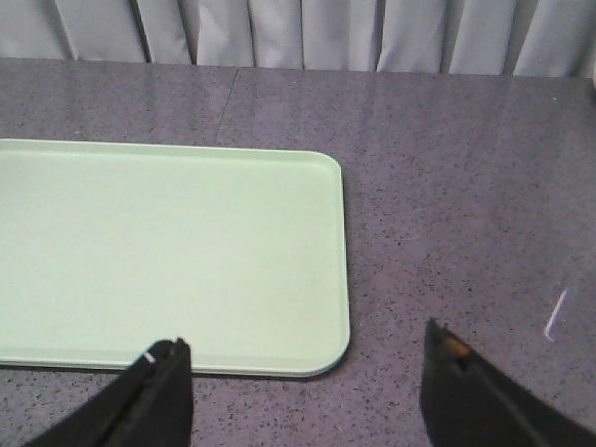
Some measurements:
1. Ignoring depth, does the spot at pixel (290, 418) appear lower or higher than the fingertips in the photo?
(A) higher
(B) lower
B
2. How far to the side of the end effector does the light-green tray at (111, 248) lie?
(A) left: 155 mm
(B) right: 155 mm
A
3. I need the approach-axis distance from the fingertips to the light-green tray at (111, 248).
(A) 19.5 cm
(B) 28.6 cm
B
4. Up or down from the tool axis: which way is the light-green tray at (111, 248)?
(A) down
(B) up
A
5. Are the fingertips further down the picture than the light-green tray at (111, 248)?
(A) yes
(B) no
A
